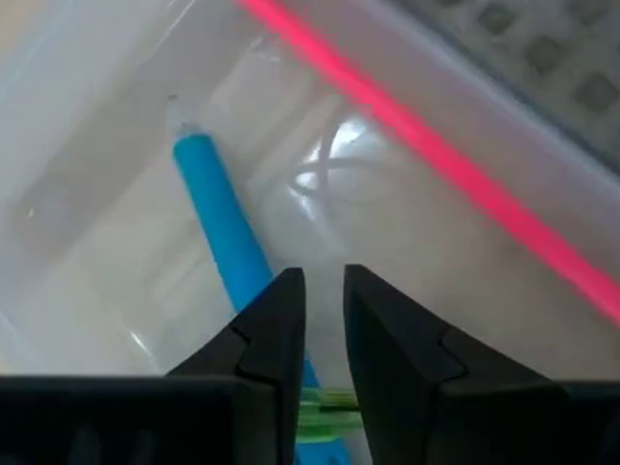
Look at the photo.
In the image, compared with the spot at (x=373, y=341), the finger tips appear higher.
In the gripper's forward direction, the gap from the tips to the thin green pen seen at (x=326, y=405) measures 1 centimeter.
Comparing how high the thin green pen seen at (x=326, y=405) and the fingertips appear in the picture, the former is lower.
